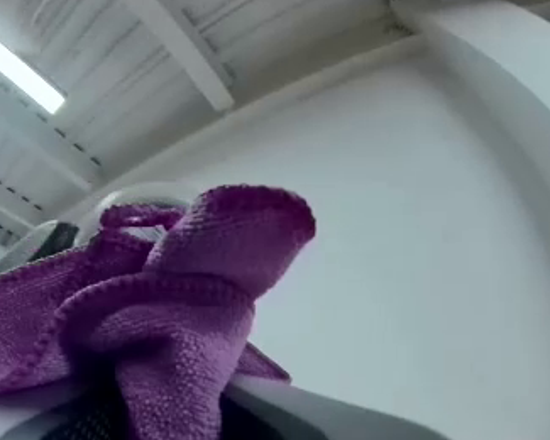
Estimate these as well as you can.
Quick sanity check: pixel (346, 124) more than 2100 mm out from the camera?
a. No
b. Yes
a.
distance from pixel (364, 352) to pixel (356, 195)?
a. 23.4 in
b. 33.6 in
a.
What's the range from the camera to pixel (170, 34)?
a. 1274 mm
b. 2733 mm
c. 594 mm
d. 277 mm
a.
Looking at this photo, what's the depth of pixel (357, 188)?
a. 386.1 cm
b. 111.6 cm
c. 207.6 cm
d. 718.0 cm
b.
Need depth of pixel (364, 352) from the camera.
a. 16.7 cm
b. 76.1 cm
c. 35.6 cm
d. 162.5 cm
b.
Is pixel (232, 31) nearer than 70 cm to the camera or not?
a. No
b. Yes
a.
